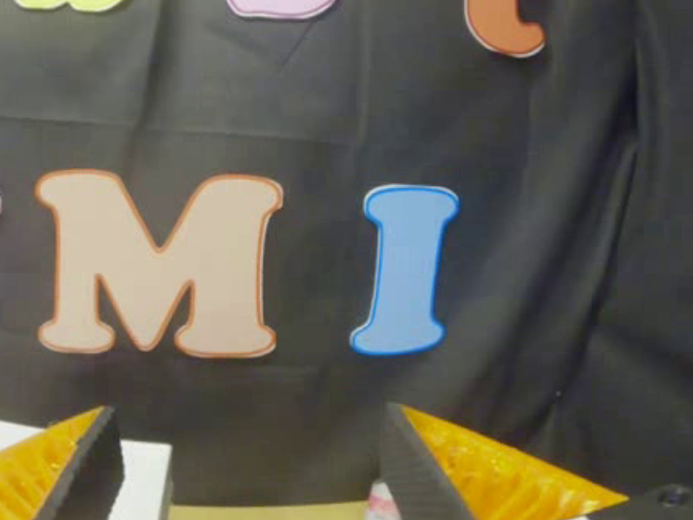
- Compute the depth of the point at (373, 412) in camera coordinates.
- 34 inches
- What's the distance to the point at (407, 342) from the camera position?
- 34 inches
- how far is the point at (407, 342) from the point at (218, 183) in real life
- 17 inches
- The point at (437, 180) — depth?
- 33 inches
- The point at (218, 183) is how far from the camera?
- 30 inches
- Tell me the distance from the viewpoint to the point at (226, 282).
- 30 inches
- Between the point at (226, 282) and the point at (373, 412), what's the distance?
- 14 inches
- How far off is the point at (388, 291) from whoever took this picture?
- 33 inches
